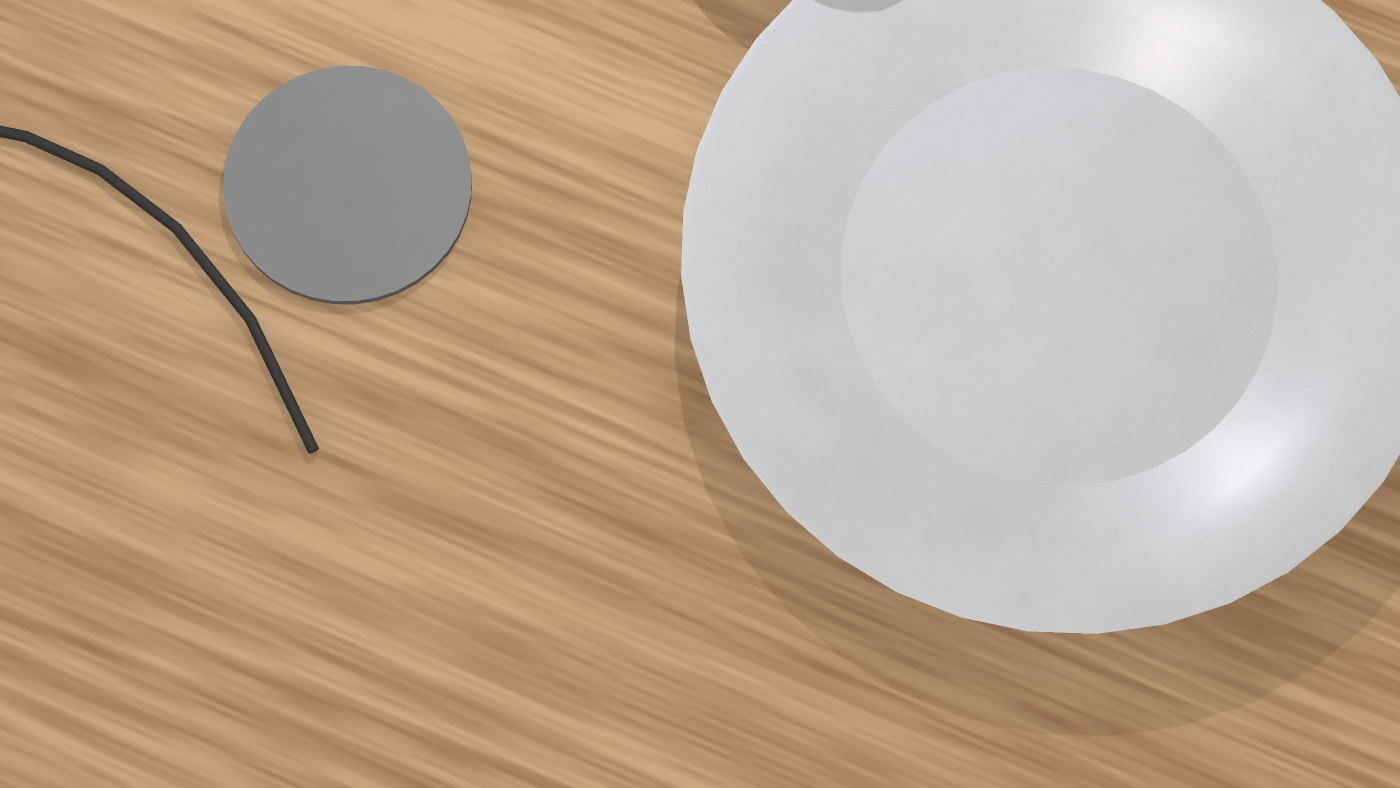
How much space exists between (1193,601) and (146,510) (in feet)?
1.187

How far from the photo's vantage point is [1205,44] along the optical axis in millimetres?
1331

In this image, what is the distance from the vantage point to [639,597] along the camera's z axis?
1.287 m

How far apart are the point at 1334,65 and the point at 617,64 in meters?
0.255

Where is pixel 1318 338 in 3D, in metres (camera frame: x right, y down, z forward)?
(0.217, -0.019, 1.305)

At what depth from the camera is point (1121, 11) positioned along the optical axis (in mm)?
1334

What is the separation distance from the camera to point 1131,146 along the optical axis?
1.328 metres

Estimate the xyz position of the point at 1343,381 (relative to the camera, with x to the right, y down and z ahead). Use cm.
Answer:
(22.4, -0.4, 129.6)

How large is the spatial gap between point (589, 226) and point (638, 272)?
0.080ft

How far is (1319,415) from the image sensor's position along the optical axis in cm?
129.3

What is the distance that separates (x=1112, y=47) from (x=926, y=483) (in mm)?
176

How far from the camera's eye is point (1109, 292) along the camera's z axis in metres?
1.313

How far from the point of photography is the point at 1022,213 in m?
1.321

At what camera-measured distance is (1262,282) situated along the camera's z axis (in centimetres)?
131.5

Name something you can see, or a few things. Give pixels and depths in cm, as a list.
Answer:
- coaster [347,185]: 132.0 cm
